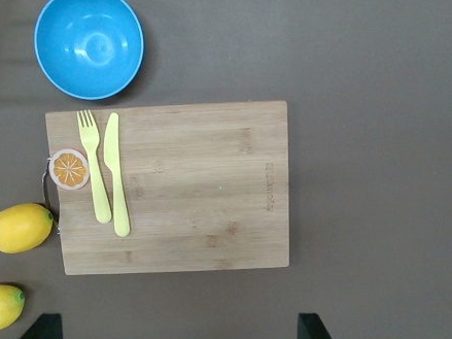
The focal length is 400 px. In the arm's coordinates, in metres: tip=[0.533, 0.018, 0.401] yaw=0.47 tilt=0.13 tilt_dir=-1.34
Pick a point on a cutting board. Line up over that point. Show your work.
Cutting board: at (206, 166)
Going straight down, the gripper lands at: (207, 155)
Error right in the picture ~ -0.002 m
Error up in the picture ~ -0.016 m
Picture right, in the arm's axes = (cos(yaw), sin(yaw)) = (cos(0.47), sin(0.47)) = (0.892, 0.453)
Picture up, in the arm's axes = (-sin(yaw), cos(yaw)) = (-0.453, 0.892)
Move = error right * picture right + error up * picture up = -0.002 * (0.892, 0.453) + (-0.016) * (-0.453, 0.892) = (0.005, -0.015) m
Goal = tip + move = (0.533, 0.018) + (0.005, -0.015) = (0.538, 0.003) m
Distance to move = sqrt(0.005**2 + (-0.015)**2) = 0.016 m
Lined up to begin with (within 0.02 m)? 0.016 < 0.02, so yes
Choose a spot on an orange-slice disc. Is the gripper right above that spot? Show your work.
Orange-slice disc: at (69, 166)
Going straight down, the gripper lands at: (207, 155)
Error right in the picture ~ -0.192 m
Error up in the picture ~ -0.012 m
Picture right, in the arm's axes = (cos(yaw), sin(yaw)) = (cos(0.47), sin(0.47)) = (0.892, 0.453)
Picture up, in the arm's axes = (-sin(yaw), cos(yaw)) = (-0.453, 0.892)
Move = error right * picture right + error up * picture up = -0.192 * (0.892, 0.453) + (-0.012) * (-0.453, 0.892) = (-0.166, -0.098) m
Goal = tip + move = (0.533, 0.018) + (-0.166, -0.098) = (0.367, -0.080) m
Distance to move = sqrt((-0.166)**2 + (-0.098)**2) = 0.193 m
Lined up (within 0.02 m)? 0.193 >= 0.02, so no
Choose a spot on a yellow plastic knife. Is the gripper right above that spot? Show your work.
Yellow plastic knife: at (112, 148)
Going straight down, the gripper lands at: (207, 155)
Error right in the picture ~ -0.130 m
Error up in the picture ~ 0.011 m
Picture right, in the arm's axes = (cos(yaw), sin(yaw)) = (cos(0.47), sin(0.47)) = (0.892, 0.453)
Picture up, in the arm's axes = (-sin(yaw), cos(yaw)) = (-0.453, 0.892)
Move = error right * picture right + error up * picture up = -0.130 * (0.892, 0.453) + 0.011 * (-0.453, 0.892) = (-0.121, -0.049) m
Goal = tip + move = (0.533, 0.018) + (-0.121, -0.049) = (0.412, -0.031) m
Distance to move = sqrt((-0.121)**2 + (-0.049)**2) = 0.131 m
Lined up (within 0.02 m)? 0.131 >= 0.02, so no
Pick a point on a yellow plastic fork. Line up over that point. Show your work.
Yellow plastic fork: at (90, 135)
Going straight down, the gripper lands at: (207, 155)
Error right in the picture ~ -0.159 m
Error up in the picture ~ 0.031 m
Picture right, in the arm's axes = (cos(yaw), sin(yaw)) = (cos(0.47), sin(0.47)) = (0.892, 0.453)
Picture up, in the arm's axes = (-sin(yaw), cos(yaw)) = (-0.453, 0.892)
Move = error right * picture right + error up * picture up = -0.159 * (0.892, 0.453) + 0.031 * (-0.453, 0.892) = (-0.156, -0.044) m
Goal = tip + move = (0.533, 0.018) + (-0.156, -0.044) = (0.377, -0.026) m
Distance to move = sqrt((-0.156)**2 + (-0.044)**2) = 0.162 m
Lined up to begin with (within 0.02 m)? 0.162 >= 0.02, so no
